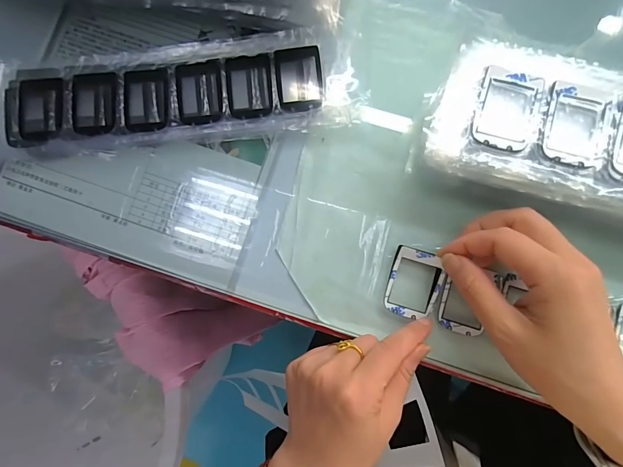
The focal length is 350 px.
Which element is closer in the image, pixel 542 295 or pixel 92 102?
pixel 542 295

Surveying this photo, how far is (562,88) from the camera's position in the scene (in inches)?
8.73

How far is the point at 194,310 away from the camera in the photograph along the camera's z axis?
49.0cm

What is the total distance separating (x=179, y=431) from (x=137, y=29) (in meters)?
0.46

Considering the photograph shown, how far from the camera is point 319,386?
8.48 inches

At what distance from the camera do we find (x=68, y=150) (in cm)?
27.8

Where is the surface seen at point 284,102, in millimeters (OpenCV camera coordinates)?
(-22, -104, 278)

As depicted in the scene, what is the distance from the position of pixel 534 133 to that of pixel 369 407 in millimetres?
194

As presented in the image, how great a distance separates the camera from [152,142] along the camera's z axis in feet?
0.91

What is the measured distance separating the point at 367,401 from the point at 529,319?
10.4 cm

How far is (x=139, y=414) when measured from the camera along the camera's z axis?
2.508 feet

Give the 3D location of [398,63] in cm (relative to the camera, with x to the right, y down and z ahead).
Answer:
(7.0, -13.7, 28.7)

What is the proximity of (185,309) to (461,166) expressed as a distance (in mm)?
402

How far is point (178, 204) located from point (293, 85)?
134 mm

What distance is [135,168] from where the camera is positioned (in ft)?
0.92

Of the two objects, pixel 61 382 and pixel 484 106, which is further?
pixel 61 382

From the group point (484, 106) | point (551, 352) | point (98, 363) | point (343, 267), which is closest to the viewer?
point (551, 352)

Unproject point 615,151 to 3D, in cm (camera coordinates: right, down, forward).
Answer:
(18.3, -4.9, 21.5)

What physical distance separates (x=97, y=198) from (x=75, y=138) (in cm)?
5.1

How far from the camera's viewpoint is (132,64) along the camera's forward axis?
0.940ft

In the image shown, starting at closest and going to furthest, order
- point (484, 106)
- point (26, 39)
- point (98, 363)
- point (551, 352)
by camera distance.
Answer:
point (551, 352) → point (484, 106) → point (26, 39) → point (98, 363)

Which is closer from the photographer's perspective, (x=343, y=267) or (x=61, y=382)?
(x=343, y=267)

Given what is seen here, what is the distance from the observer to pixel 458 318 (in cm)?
25.6
